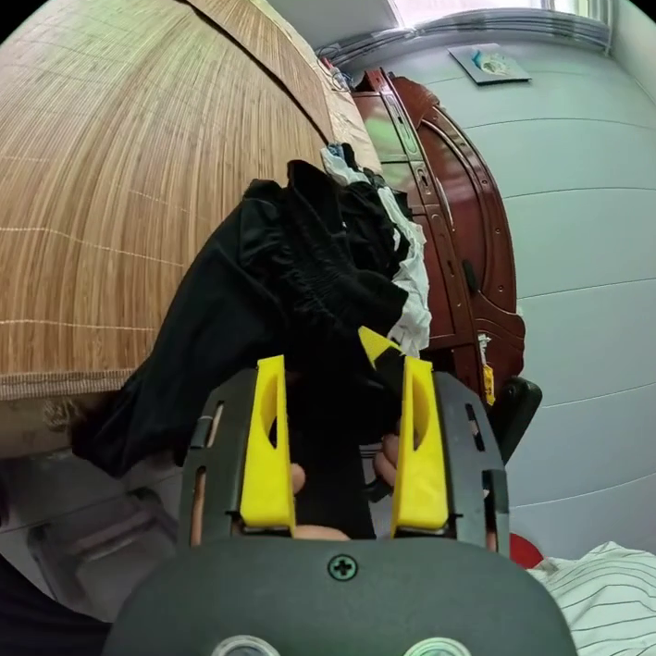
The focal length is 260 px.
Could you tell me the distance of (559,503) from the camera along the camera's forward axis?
57.69 inches

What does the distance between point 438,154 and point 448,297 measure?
1.557 meters

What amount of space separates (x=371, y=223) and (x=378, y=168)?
43.45 inches

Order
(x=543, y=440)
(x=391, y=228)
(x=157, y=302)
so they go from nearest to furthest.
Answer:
(x=157, y=302) → (x=391, y=228) → (x=543, y=440)

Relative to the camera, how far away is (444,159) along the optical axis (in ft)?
7.018

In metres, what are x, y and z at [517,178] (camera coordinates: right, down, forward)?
(1.796, -1.545, 1.935)

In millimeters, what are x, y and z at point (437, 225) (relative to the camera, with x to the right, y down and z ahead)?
(842, -833, 1894)

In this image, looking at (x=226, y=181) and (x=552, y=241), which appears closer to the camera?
(x=226, y=181)

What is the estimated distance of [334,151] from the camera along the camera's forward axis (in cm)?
132.9

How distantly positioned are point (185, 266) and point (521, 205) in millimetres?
2749

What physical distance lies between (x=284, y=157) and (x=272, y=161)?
0.105 m

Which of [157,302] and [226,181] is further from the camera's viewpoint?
[226,181]

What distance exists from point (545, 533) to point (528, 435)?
3.816ft

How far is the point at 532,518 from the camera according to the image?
5.136ft

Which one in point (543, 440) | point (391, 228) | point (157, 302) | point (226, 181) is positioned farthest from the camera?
point (543, 440)

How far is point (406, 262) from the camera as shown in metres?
1.287

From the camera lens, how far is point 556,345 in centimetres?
172.8

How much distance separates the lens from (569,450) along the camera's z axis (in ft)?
5.048

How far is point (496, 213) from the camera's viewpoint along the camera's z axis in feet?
6.323

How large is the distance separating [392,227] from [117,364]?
1.222m

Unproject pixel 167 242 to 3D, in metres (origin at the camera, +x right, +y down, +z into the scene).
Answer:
(-0.282, -0.157, 0.405)

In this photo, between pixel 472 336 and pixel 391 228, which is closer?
pixel 391 228

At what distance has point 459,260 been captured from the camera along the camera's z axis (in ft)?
6.033
